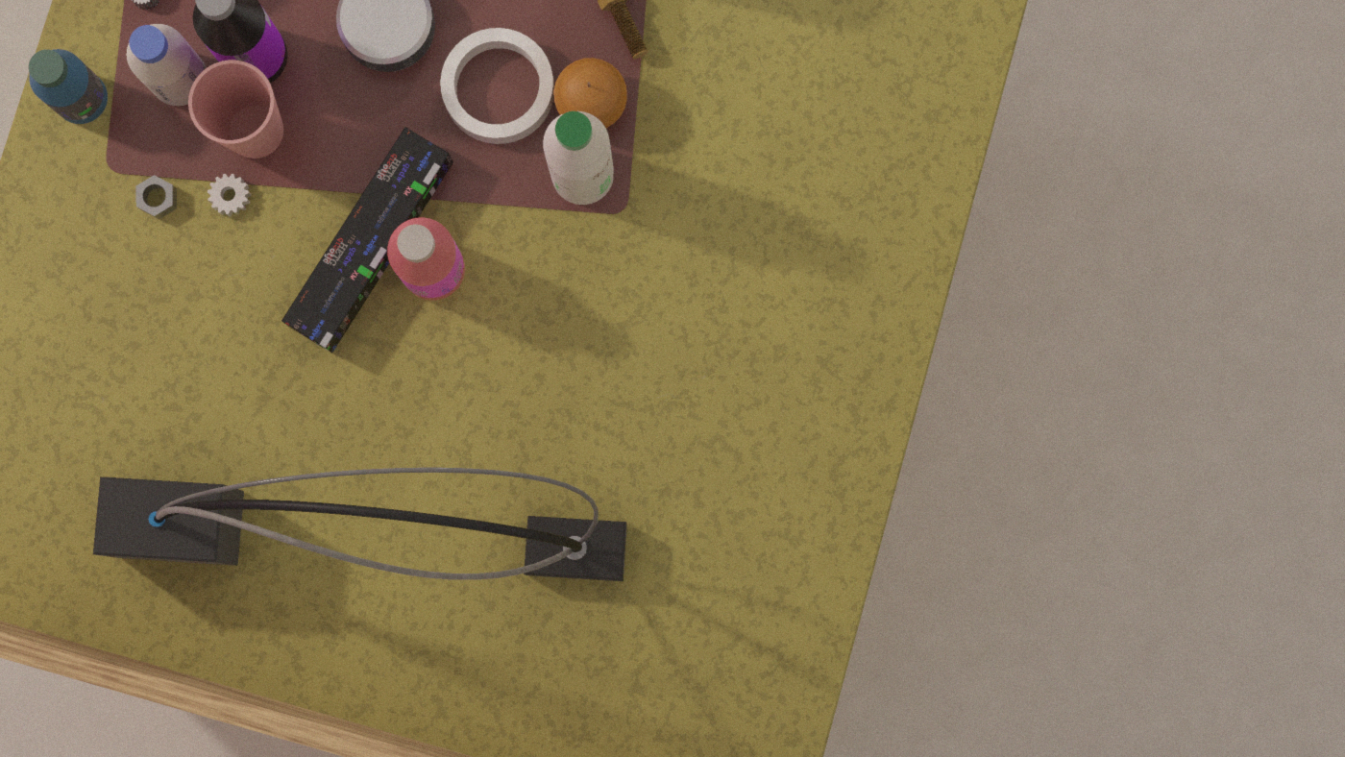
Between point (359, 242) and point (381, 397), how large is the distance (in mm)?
138

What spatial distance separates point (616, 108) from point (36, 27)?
1.14 m

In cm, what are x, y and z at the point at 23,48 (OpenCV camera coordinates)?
(-81.7, -41.5, 270.4)

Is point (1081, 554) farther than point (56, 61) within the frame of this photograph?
Yes

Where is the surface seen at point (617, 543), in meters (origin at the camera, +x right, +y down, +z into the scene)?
(-0.048, 0.142, 1.849)

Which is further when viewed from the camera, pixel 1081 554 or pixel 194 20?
pixel 1081 554

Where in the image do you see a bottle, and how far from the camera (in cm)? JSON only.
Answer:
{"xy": [67, 85], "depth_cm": 184.4}

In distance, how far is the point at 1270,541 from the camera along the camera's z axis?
2.63m

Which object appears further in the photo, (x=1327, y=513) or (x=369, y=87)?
(x=1327, y=513)

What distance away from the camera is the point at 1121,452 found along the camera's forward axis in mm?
2640

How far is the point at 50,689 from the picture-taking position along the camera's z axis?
261.0 cm

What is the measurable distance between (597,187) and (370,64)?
0.24 metres

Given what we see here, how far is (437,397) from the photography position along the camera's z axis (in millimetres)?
1899

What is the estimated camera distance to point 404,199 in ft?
6.17

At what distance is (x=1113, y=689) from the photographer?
260.6cm

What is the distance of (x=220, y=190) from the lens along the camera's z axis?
6.259 ft

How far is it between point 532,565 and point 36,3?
4.289 ft

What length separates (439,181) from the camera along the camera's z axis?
6.271 ft
